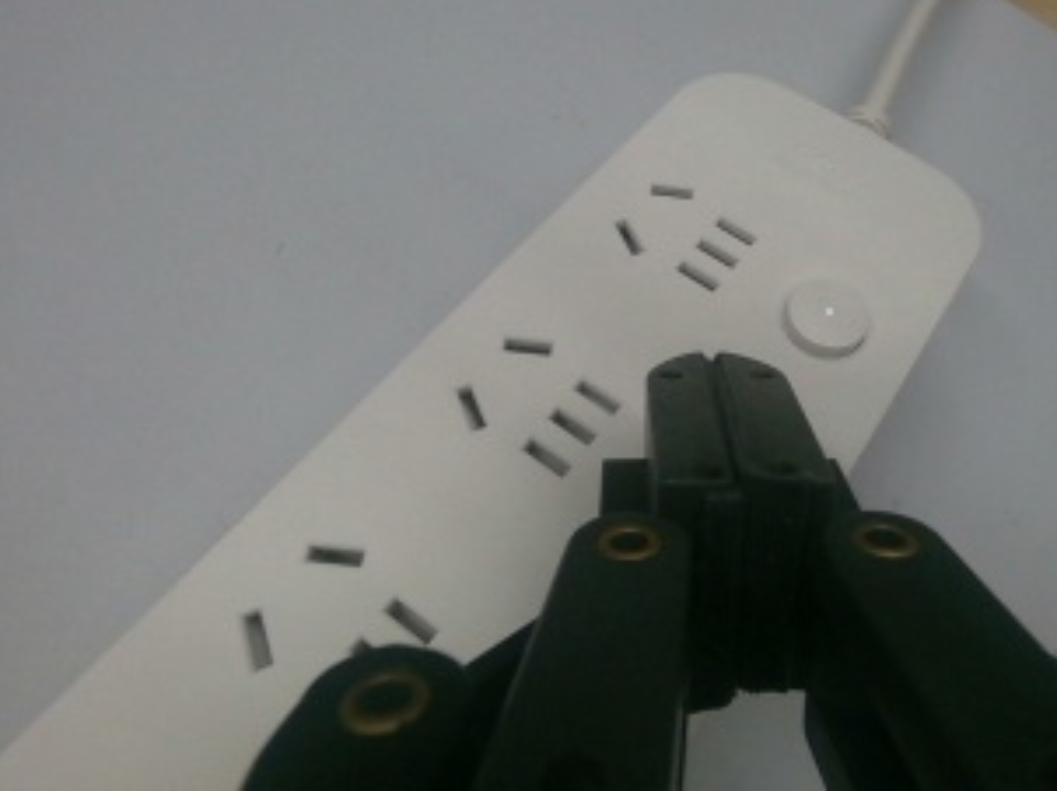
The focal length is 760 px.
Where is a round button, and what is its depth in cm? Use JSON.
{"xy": [827, 320], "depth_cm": 12.8}
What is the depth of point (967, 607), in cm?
6.1
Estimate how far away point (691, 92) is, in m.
0.153
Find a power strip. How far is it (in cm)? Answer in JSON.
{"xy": [586, 386], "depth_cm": 11.9}
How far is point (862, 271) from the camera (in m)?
0.135
